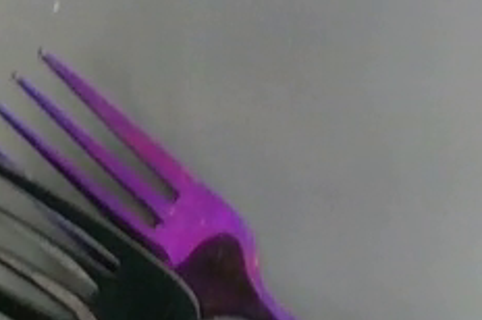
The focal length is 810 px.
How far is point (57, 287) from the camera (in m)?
0.146
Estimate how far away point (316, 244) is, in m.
0.162
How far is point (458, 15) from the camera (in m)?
0.166
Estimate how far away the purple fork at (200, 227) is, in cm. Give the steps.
Physical span ≈ 1.6 cm
Endpoints: (167, 261), (226, 202)
Span in the image = √((226 − 167)² + (261 − 202)²) = 83 px
Depth = focal length × physical span ÷ span in the image = 810 × 1.6 ÷ 83 = 15.6 cm
